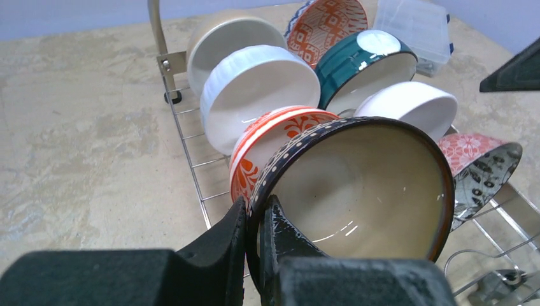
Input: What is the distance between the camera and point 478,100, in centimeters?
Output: About 46.3 cm.
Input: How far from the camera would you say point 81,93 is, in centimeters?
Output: About 37.1 cm.
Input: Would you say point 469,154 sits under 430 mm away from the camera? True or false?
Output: True.
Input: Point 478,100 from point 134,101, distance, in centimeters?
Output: About 54.9 cm.
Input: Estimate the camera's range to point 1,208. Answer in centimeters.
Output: About 26.9 cm.
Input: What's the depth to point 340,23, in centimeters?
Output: About 34.2 cm.
